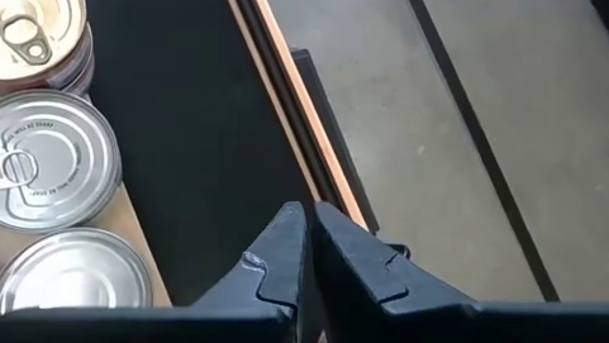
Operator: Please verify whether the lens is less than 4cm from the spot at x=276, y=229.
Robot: no
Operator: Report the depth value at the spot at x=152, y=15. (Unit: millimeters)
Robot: 485mm
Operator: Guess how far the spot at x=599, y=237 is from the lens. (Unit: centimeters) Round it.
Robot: 178cm
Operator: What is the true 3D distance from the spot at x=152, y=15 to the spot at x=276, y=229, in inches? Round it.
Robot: 19in
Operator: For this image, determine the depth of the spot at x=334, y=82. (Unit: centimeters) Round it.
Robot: 152cm
